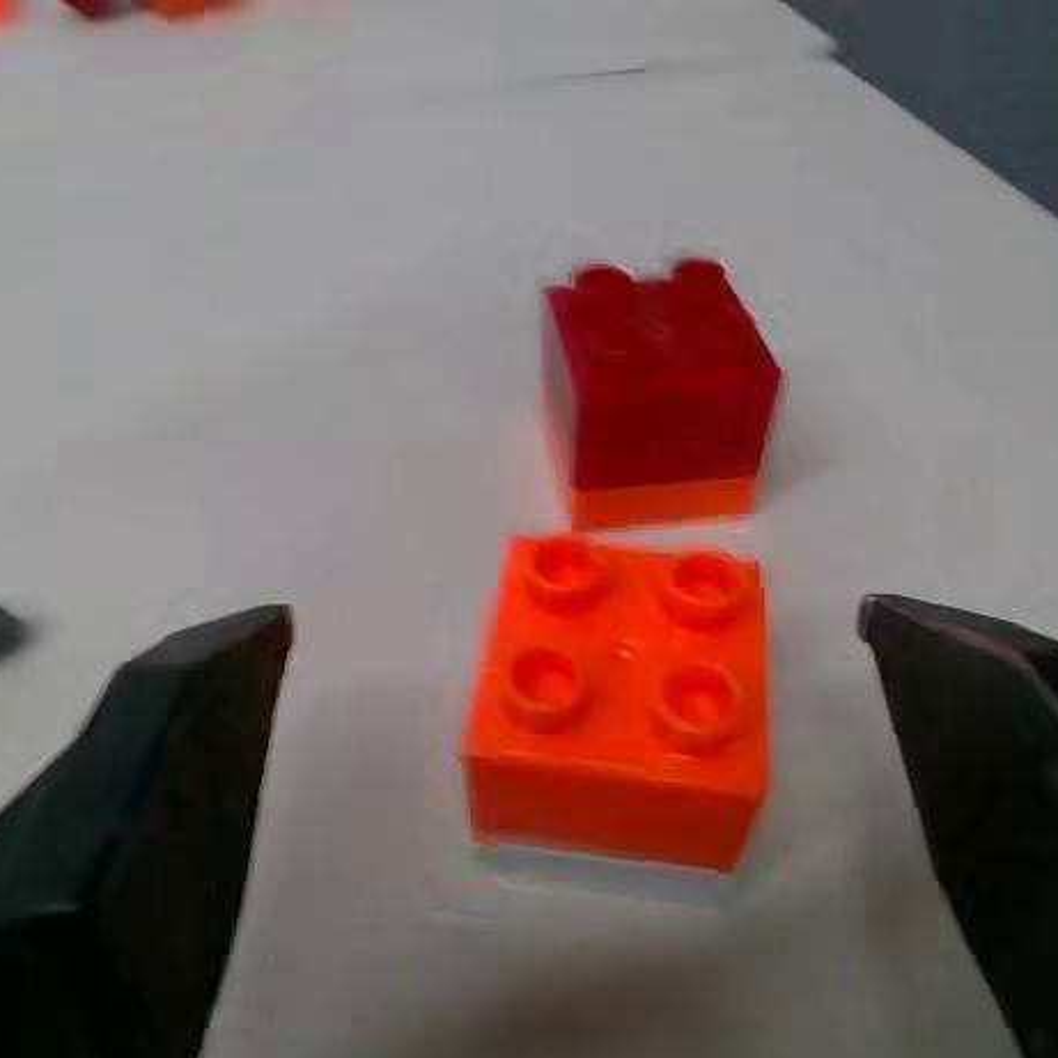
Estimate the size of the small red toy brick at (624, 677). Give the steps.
True span ≈ 3.6 cm
Endpoints: (604, 853), (640, 552)
Span in the image = √((640 - 604)² + (853 - 552)²) = 303 px
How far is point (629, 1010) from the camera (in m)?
0.100
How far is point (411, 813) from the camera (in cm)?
11.3
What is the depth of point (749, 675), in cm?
10.2
